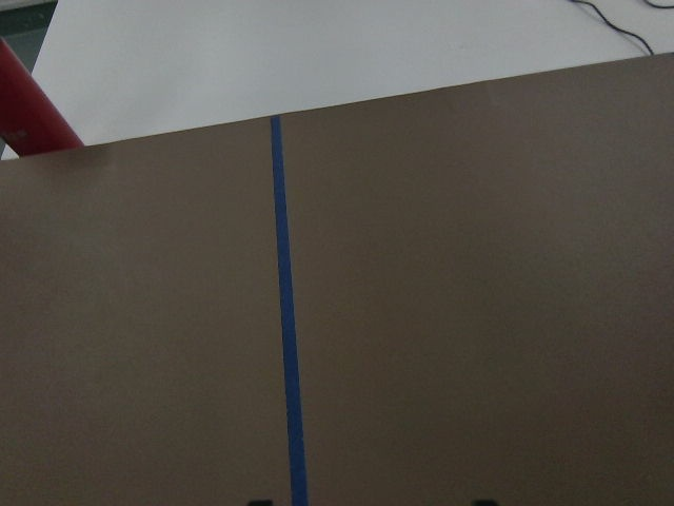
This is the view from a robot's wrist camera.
1. How far from the camera would you say point (276, 135) is? Tell me briefly.
Looks like 0.494 m.
2. Find the distance between point (275, 80) and the camera. Tell me briefly.
Roughly 0.708 m.
3. Let me know the depth of point (580, 137). Tell me briefly.
0.449 m from the camera.
4. In this picture, how far from the camera is point (361, 378)? Tell me briefly.
0.345 m or so.
5. What depth does the camera see point (597, 376) at? Tell me briefly.
Around 0.328 m.
6. From this vantage point, how far off is point (112, 320)? Tell me briefly.
About 0.393 m.
7. What depth does the camera see point (58, 70) at? Tell me briefly.
0.785 m, roughly.
